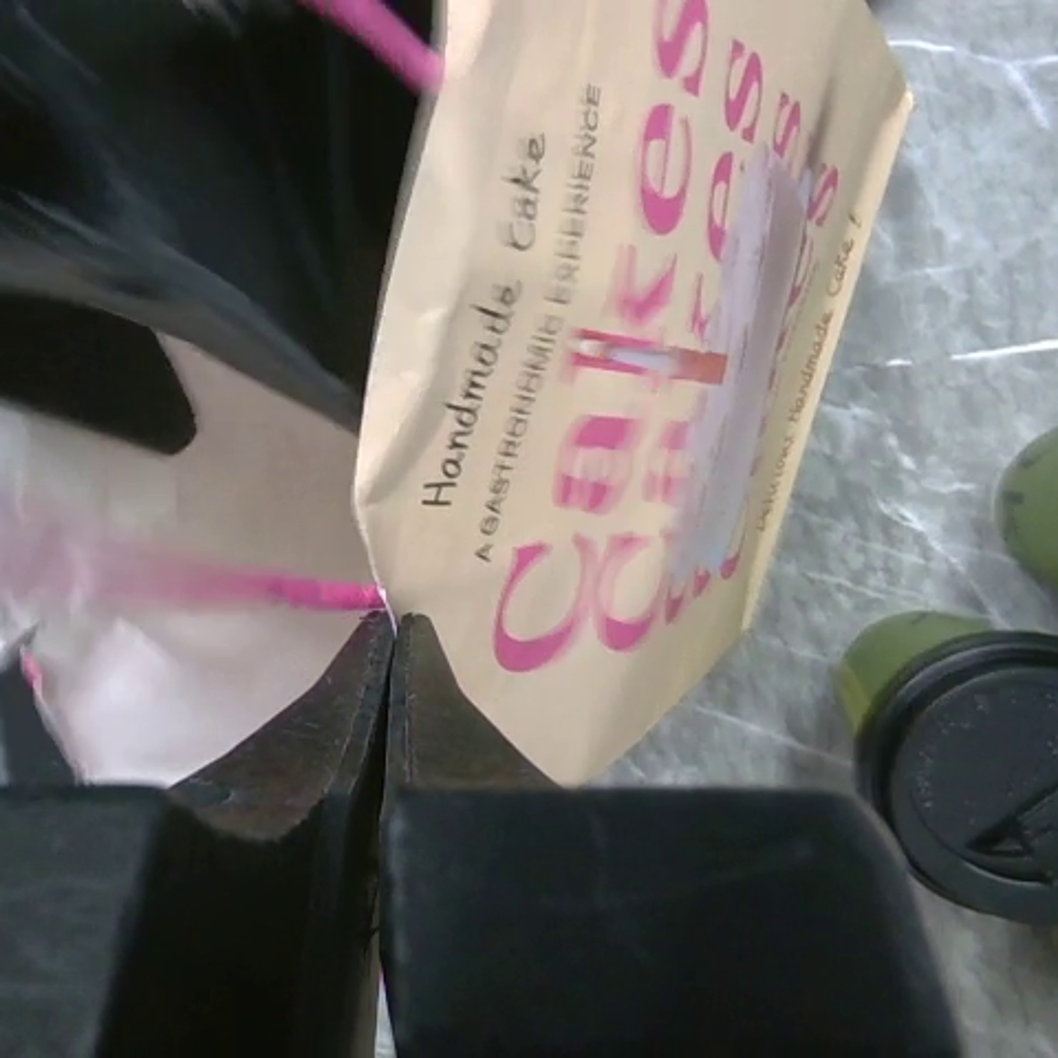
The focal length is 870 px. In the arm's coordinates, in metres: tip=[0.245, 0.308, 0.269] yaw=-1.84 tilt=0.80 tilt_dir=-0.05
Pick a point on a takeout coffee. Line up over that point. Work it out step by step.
Takeout coffee: at (992, 757)
Spot straight below the gripper: (549, 510)
Error right in the image ≈ 0.145 m
Error up in the image ≈ -0.064 m
Image right, in the arm's axes = (cos(yaw), sin(yaw)) = (cos(-1.84), sin(-1.84)) = (-0.266, -0.964)
Image up, in the arm's axes = (-sin(yaw), cos(yaw)) = (0.964, -0.266)
Move = error right × image right + error up × image up = 0.145 × (-0.266, -0.964) + (-0.064) × (0.964, -0.266) = (-0.100, -0.123) m
Target = tip + move = (0.245, 0.308) + (-0.100, -0.123) = (0.145, 0.185) m
Length of the move = √((-0.100)² + (-0.123)²) = 0.159 m
Lined up before the move (within 0.02 m)? 0.159 ≥ 0.02, so no
